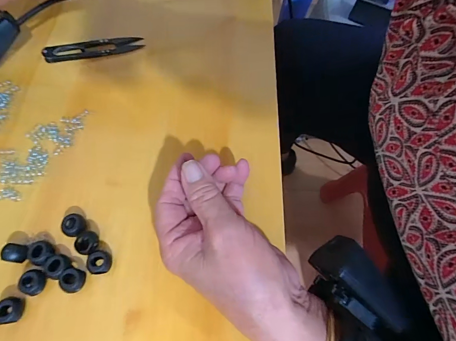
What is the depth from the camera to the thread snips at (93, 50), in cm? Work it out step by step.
Opposite edges: (41, 54), (142, 40)
Actual size across the view ≈ 10.7 cm
Size in the image = √((142 - 41)² + (54 - 40)²) = 102 px
Focal length ≈ 300 px
Distance from the camera = focal length · actual size / size in the image = 300 · 10.7 / 102 = 31.5 cm
